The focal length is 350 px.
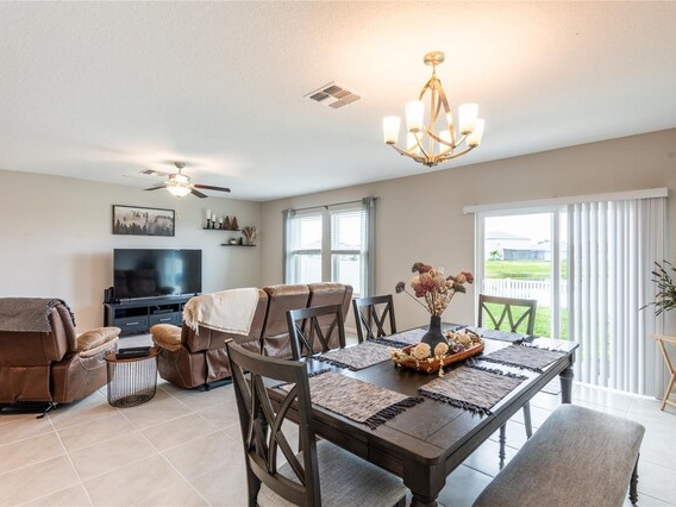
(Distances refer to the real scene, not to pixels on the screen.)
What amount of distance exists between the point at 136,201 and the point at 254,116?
418 cm

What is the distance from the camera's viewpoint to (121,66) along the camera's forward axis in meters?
2.21

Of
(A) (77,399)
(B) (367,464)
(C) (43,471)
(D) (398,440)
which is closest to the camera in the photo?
(D) (398,440)

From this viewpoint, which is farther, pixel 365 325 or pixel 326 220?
pixel 326 220

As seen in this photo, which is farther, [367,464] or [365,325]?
[365,325]

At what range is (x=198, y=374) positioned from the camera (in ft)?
11.0

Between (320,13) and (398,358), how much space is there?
70.4 inches

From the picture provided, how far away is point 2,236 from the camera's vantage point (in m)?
4.91

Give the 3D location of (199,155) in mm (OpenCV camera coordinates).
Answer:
(-1642, -1163, 4191)

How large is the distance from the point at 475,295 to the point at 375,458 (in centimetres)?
364

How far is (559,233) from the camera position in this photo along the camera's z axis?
3.87 m

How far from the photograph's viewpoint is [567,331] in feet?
12.4

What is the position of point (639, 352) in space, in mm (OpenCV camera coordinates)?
(2861, 943, 3358)

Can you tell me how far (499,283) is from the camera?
434 cm

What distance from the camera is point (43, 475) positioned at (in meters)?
2.17

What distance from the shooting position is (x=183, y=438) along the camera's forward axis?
8.57 ft

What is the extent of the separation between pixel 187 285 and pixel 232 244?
4.40 ft

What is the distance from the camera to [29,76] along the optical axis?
2342 millimetres

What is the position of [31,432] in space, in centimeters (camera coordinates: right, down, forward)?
(-232, 135, 267)

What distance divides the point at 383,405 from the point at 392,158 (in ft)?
11.2

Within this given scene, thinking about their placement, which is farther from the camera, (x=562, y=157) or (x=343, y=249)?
(x=343, y=249)

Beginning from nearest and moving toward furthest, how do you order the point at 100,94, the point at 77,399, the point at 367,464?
1. the point at 367,464
2. the point at 100,94
3. the point at 77,399

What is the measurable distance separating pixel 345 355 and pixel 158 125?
8.78ft
